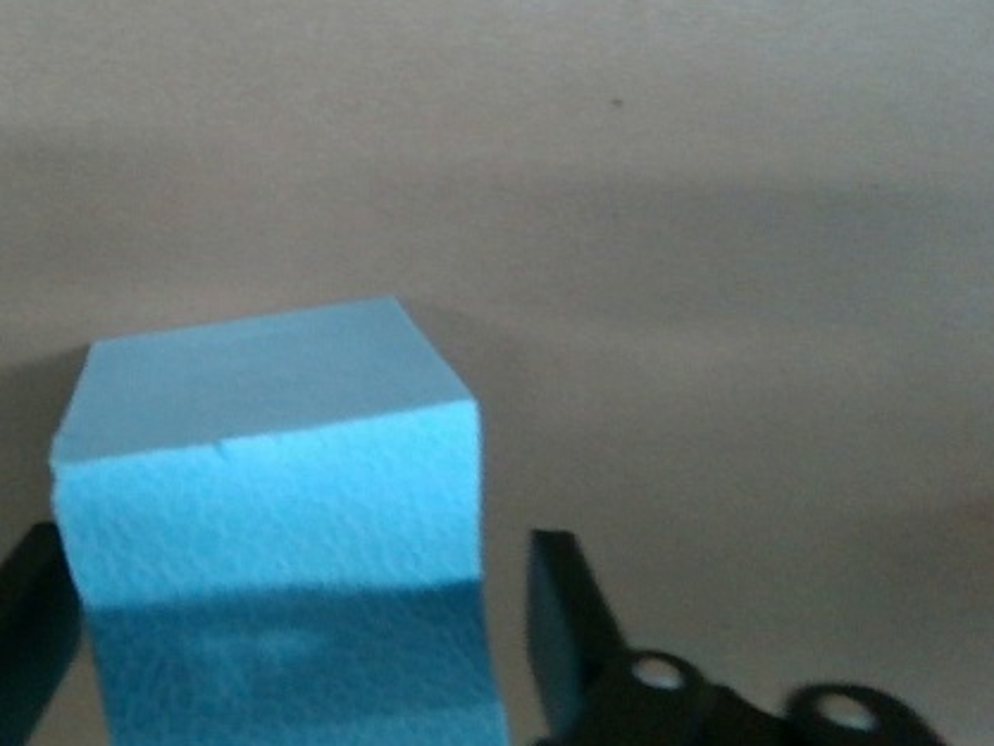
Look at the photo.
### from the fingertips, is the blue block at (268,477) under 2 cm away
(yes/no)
No

